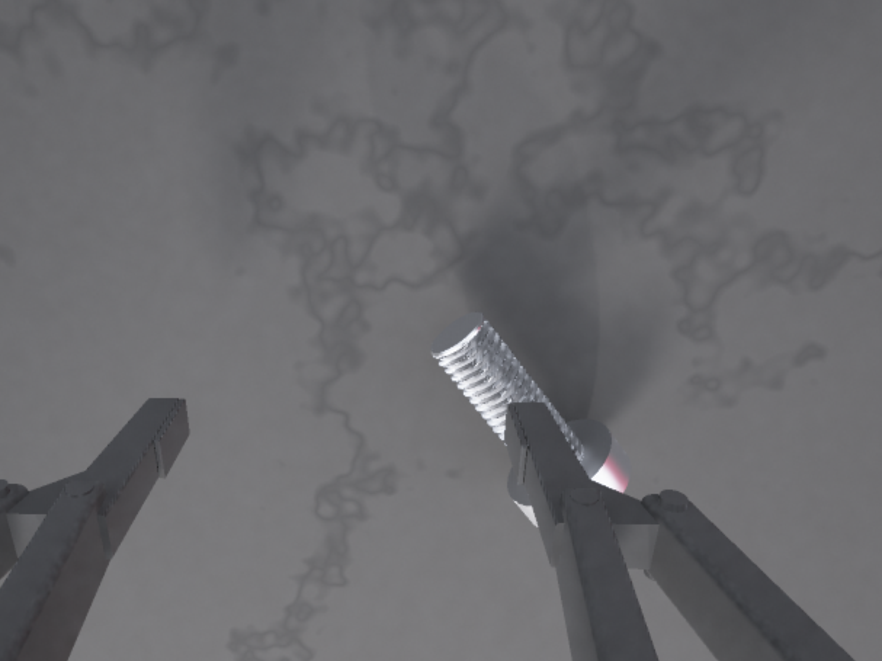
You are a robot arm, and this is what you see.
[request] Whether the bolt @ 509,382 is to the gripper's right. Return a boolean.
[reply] True
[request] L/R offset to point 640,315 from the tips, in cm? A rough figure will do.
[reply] 7 cm to the right, approximately.
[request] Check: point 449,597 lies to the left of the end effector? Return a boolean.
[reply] False
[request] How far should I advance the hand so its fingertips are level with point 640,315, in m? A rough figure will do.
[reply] It's 0.03 m.
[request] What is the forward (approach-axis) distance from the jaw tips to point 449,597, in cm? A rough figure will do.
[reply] Approximately 3 cm.
